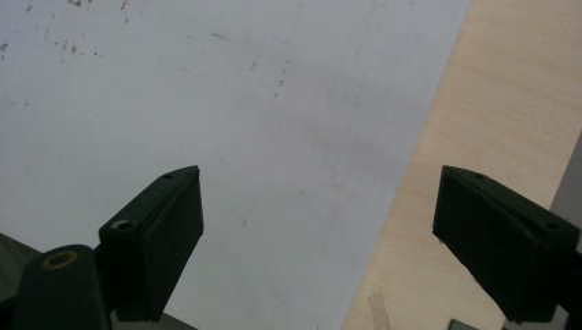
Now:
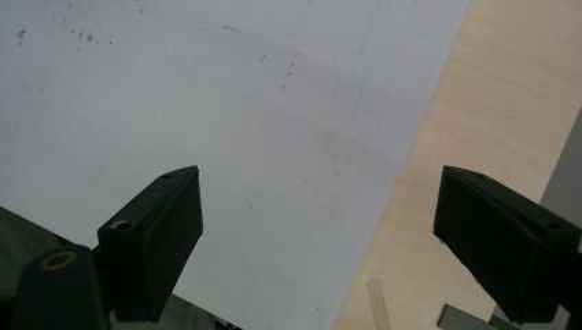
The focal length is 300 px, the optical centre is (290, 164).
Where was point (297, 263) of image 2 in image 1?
[295, 279]
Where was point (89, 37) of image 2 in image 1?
[73, 49]
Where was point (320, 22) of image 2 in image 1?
[312, 27]
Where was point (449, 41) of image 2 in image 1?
[449, 43]
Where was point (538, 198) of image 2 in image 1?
[547, 206]
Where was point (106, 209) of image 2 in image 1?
[96, 227]
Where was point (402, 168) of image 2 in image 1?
[403, 177]
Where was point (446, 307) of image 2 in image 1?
[453, 322]
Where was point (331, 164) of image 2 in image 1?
[328, 175]
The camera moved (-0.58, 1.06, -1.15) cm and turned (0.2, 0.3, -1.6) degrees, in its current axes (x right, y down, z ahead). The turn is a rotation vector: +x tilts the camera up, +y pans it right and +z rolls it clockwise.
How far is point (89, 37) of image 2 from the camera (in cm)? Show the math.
In image 1: (73, 49)
Lens distortion: small
Corrected for the turn = (73, 49) rotated by (-0.2, -0.3, 1.6) degrees = (74, 44)
Disparity in x = 74 − 89 = -15 px
Pixels from centre = 74 − 290 = -216 px
Depth = (focal length × move right − pixels from centre × move ahead) ÷ disparity = (300 × (-0.58) − (-216) × (-1.15)) ÷ (-15) = (-174 − 248.4) ÷ (-15) = -422.4 ÷ (-15) = 28.2 cm
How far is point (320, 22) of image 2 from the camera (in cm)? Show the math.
In image 1: (312, 27)
Lens distortion: small
Corrected for the turn = (312, 27) rotated by (-0.2, -0.3, 1.6) degrees = (314, 29)
Disparity in y = 29 − 22 = 7 px, too small to triangulate
Depth ≈ 25.5 cm
